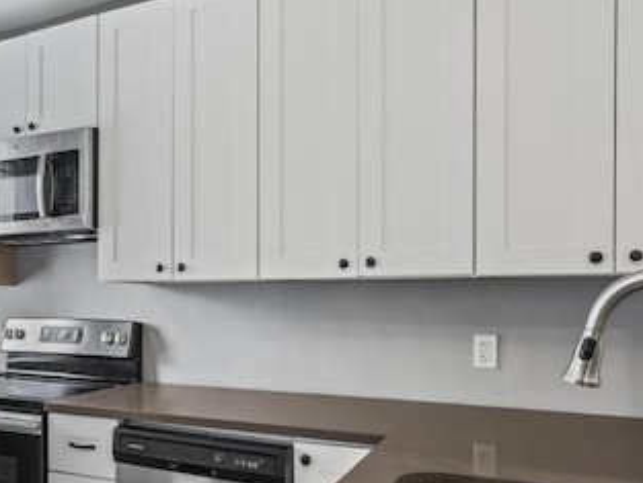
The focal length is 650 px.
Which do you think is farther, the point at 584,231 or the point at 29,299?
the point at 29,299

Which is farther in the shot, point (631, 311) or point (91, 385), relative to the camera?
point (91, 385)

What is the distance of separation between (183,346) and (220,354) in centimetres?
18

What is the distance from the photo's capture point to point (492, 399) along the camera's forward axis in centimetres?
230

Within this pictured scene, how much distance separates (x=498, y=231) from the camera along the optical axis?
2.01 metres

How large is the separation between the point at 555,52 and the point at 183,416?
1.49m

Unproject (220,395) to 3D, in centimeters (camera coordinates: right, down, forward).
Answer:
(-38, 58, 238)

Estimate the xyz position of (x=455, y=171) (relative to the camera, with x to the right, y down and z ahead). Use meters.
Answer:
(0.37, -0.20, 2.06)

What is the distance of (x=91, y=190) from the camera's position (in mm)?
2435

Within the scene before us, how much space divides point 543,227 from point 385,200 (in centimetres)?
45

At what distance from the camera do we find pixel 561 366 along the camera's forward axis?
2246mm

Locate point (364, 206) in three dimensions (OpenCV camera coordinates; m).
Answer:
(0.12, -0.10, 2.15)

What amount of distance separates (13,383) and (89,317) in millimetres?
445

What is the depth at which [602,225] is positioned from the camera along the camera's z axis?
76.2 inches

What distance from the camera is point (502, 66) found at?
80.7 inches

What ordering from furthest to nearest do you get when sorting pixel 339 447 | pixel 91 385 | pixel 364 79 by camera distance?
pixel 91 385 → pixel 364 79 → pixel 339 447

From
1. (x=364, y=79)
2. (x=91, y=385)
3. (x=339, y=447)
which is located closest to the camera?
(x=339, y=447)

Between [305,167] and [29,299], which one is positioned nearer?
[305,167]

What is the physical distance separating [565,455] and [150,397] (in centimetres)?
135

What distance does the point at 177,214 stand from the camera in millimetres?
2365

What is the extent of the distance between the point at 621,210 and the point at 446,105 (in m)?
0.55

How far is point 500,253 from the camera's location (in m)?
2.00

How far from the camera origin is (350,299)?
97.2 inches
